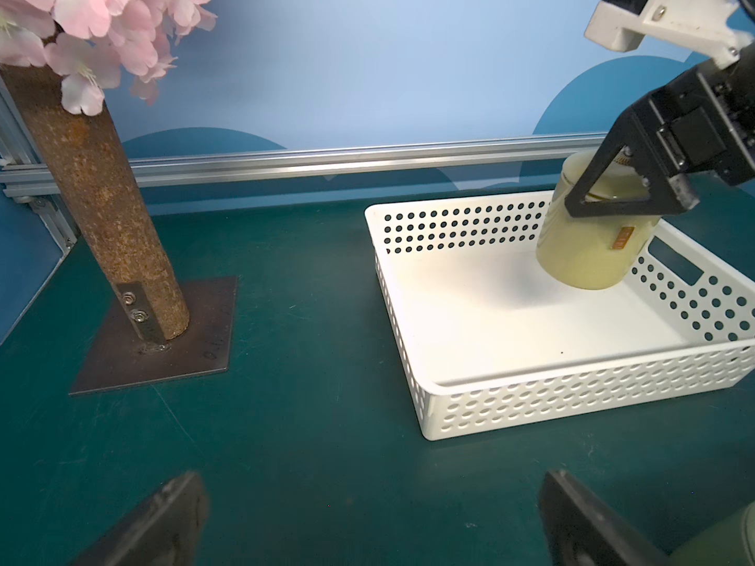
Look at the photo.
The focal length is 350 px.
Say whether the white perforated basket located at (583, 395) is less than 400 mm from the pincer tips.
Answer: yes
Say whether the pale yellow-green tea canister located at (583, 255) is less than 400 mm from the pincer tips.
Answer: yes
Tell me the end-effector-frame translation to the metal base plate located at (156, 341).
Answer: 215 mm left / 118 mm down / 222 mm forward
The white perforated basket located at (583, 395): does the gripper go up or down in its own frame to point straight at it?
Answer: down
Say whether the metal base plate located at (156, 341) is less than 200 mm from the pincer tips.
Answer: no
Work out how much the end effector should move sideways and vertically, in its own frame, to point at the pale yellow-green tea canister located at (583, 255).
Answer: 169 mm right / 22 mm down
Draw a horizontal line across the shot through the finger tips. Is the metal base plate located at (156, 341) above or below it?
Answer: above
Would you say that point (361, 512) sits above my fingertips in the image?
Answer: no
